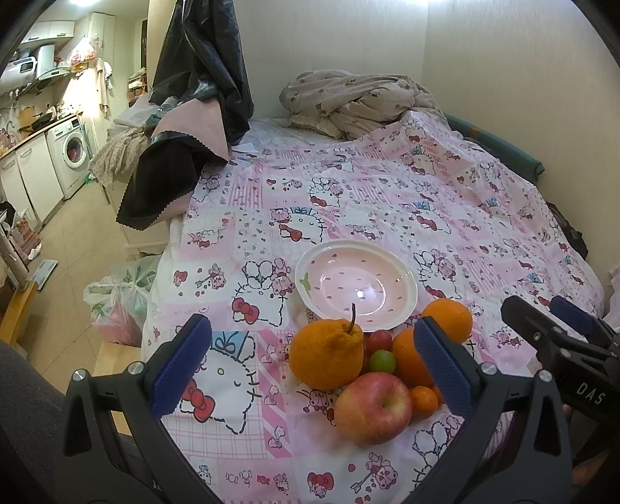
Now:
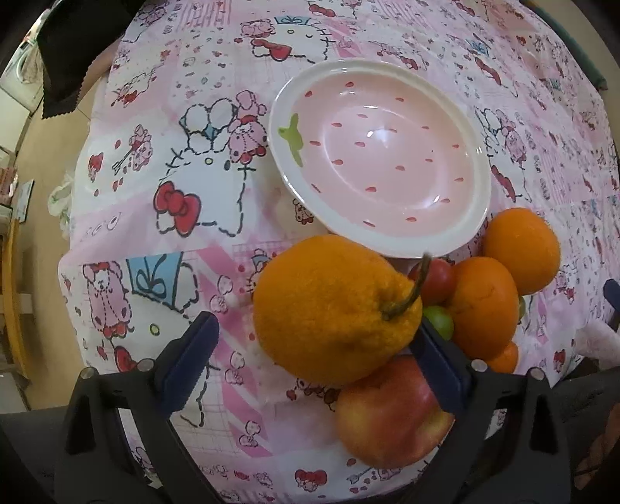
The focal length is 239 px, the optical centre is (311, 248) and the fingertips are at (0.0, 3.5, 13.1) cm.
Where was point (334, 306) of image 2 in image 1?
[325, 329]
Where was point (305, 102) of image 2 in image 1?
[311, 267]
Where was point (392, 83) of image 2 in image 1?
[359, 252]
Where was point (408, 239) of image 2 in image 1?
[367, 327]
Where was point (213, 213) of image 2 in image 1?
[266, 315]
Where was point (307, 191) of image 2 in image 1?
[314, 307]
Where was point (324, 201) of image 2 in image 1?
[323, 313]
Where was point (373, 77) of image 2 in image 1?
[347, 250]
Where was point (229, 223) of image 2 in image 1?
[275, 321]
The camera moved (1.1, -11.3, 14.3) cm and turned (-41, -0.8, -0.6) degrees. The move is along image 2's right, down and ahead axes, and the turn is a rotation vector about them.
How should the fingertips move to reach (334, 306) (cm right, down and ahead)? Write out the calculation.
Match in image 1: (325, 329)
Lens distortion: small
Corrected for the turn = (325, 329) rotated by (41, 0.8, 0.6) degrees = (329, 150)
Parallax in y = 150 - 306 = -156 px
Pixels from centre = 150 - 248 = -98 px
Depth = (focal length * move down - pixels from centre * move ahead) / parallax = (239 * (-11.3) - (-98) * 14.3) / (-156) = (-2700.7 - (-1401.4)) / (-156) = -1299.3 / (-156) = 8.3 cm
Right of the camera = (x - centre x) * depth / focal length = (334 - 311) * 8.3 / 239 = 0.8 cm
Down from the camera = (y - centre y) * depth / focal length = (306 - 248) * 8.3 / 239 = 2.0 cm
From the fingertips = (right, down, depth) - fingertips = (0.8, 2.0, 8.3) - (0.0, 3.5, 13.1) = (0.8, -1.5, -4.8) cm
Between the fingers? no
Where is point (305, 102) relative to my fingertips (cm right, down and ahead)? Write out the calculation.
Match in image 1: (311, 267)
Lens distortion: too large to triangulate
Depth by eye ≈ 17.7 cm
Right of the camera ≈ -0.5 cm
Down from the camera ≈ -12.4 cm
From the fingertips = (right, down, depth) - fingertips = (-0.5, -12.4, 17.7) - (0.0, 3.5, 13.1) = (-0.5, -15.9, 4.6) cm
Between the fingers? no
